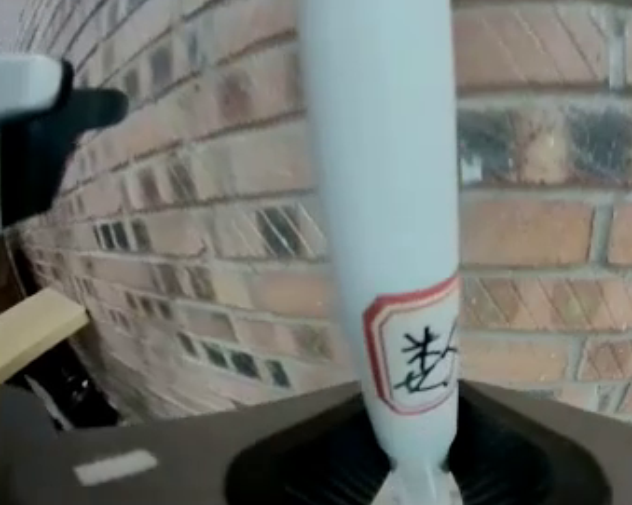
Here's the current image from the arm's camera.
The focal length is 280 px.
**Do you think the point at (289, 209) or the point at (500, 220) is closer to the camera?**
point at (500, 220)

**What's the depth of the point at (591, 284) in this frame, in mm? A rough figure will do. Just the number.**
137

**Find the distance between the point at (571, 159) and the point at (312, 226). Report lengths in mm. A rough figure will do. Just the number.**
203

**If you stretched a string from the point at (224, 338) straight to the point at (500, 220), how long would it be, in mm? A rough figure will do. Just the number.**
362

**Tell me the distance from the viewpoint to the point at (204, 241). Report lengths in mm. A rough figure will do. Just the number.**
329

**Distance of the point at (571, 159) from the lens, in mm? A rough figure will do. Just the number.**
120

